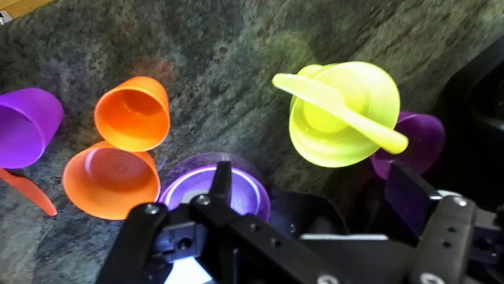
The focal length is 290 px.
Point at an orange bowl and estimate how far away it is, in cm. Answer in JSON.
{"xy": [112, 189], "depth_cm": 43.9}
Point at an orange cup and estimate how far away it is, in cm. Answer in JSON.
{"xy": [136, 112], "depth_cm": 38.9}
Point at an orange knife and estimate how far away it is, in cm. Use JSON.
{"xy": [33, 193], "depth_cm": 42.2}
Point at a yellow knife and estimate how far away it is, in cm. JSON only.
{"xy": [343, 108], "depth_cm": 29.1}
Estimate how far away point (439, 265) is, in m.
0.074
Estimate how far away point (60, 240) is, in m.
0.472
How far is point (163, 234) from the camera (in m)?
0.102
